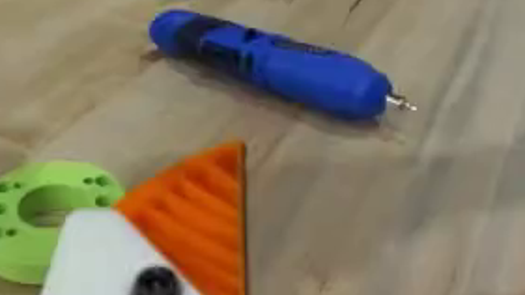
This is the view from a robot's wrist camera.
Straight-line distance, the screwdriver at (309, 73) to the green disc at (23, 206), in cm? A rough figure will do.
22 centimetres
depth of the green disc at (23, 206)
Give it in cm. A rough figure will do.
39 centimetres
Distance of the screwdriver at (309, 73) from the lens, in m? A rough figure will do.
0.50 metres
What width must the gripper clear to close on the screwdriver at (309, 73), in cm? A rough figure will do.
4 centimetres
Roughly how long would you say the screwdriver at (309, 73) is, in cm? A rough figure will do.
22 centimetres
